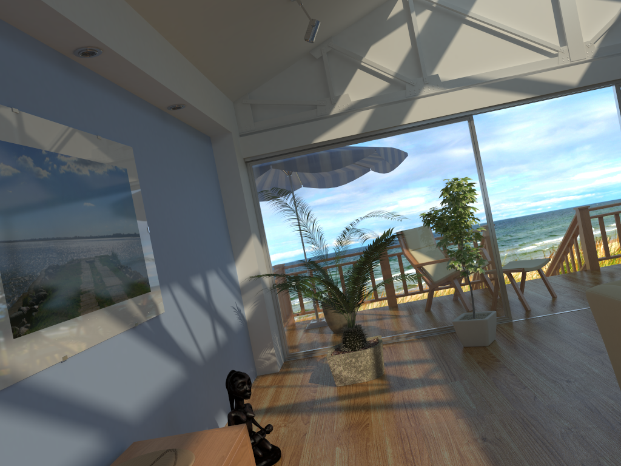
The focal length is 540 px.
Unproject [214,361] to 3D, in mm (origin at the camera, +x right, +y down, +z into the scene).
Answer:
(-665, 892, 3742)

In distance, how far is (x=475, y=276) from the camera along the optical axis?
16.7 feet

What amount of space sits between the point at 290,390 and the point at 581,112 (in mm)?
9460

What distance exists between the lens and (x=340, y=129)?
505cm

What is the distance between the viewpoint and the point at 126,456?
2.15 m

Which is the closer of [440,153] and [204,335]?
[204,335]

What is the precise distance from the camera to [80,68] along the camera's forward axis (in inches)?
101

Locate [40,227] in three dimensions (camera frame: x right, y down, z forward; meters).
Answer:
(-1.00, -0.02, 1.99)

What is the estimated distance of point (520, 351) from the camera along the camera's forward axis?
4067mm

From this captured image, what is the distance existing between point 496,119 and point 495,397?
30.3 feet

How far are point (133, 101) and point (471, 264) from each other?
2.89 meters

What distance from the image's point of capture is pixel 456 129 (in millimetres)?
5079

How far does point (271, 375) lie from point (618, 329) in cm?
299

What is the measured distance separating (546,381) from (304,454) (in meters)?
1.57

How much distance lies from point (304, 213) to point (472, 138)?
1.74m

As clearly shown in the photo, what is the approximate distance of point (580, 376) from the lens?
10.9 feet

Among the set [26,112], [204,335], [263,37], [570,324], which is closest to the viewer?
[26,112]

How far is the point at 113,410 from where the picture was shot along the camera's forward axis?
7.42 feet

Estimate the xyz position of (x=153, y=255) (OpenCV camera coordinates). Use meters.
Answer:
(-0.88, 0.13, 2.99)

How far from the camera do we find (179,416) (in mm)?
2940

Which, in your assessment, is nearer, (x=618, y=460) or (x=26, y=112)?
(x=26, y=112)

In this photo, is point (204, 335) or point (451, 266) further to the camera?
point (451, 266)

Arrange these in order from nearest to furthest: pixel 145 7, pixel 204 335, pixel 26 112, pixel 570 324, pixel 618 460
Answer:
1. pixel 26 112
2. pixel 618 460
3. pixel 145 7
4. pixel 204 335
5. pixel 570 324
